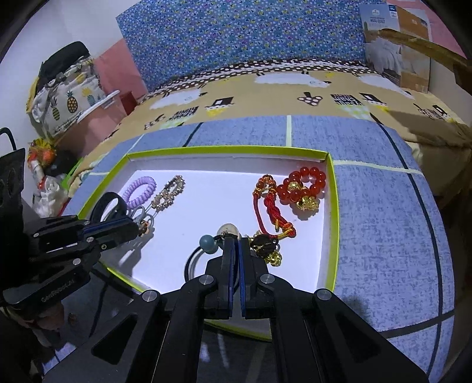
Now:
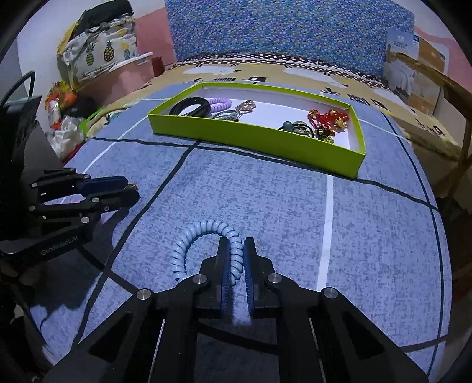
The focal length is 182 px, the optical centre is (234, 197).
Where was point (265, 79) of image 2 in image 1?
[231, 99]
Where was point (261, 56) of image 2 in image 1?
[231, 68]
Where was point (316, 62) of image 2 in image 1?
[292, 61]
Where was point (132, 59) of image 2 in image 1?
[97, 103]
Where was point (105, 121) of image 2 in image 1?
[79, 181]
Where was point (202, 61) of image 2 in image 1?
[170, 87]
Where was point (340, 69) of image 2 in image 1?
[319, 62]
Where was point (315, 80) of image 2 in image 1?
[291, 85]
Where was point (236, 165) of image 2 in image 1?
hidden
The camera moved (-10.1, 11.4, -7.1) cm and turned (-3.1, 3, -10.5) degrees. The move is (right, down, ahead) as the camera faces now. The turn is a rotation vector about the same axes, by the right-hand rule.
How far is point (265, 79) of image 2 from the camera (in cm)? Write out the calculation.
In image 1: (231, 99)
Lens distortion: too large to triangulate
Estimated depth: about 62.1 cm
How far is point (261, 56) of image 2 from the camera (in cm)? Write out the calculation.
In image 1: (231, 68)
Lens distortion: too large to triangulate
Estimated depth: about 99.6 cm
